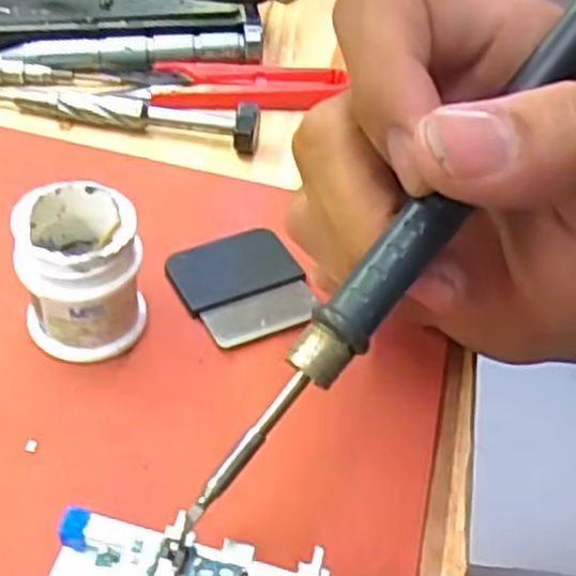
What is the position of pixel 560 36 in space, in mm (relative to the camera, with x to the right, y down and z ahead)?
(58, -54, 180)

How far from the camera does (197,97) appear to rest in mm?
324

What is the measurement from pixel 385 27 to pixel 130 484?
12.3 cm

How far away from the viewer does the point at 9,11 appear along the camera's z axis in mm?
356

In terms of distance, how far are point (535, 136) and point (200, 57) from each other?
0.211m

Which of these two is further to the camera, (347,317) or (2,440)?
(2,440)

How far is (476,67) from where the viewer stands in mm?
185

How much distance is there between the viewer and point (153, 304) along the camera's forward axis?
0.786 feet

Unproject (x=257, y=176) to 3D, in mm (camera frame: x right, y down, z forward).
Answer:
(-12, -41, 297)

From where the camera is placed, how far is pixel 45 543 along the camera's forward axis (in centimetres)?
18.0

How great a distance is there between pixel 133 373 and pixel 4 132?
124mm

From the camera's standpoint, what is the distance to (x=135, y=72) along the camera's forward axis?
0.334m

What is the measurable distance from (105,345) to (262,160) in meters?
0.113

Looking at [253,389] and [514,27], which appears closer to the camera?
[514,27]

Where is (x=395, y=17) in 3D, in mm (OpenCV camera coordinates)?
(22, -55, 169)

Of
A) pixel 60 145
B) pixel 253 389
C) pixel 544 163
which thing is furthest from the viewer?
pixel 60 145

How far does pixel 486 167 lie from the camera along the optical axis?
0.155 metres

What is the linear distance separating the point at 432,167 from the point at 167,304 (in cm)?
11.1

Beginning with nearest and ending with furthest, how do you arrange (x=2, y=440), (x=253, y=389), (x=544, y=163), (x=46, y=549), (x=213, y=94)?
(x=544, y=163) < (x=46, y=549) < (x=2, y=440) < (x=253, y=389) < (x=213, y=94)

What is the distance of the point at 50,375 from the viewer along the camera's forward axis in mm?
219

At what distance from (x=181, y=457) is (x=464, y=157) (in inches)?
4.14

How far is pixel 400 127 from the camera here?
6.50 inches
